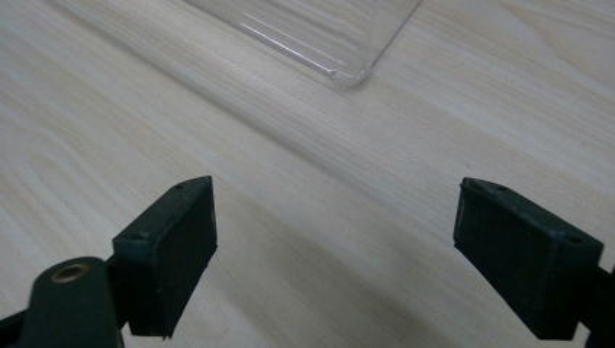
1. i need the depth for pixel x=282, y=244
12.9 cm
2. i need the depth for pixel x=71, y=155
15.2 cm
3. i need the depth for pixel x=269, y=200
13.6 cm
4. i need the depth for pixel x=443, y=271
12.1 cm
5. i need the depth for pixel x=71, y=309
5.0 cm
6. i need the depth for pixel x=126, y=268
6.2 cm
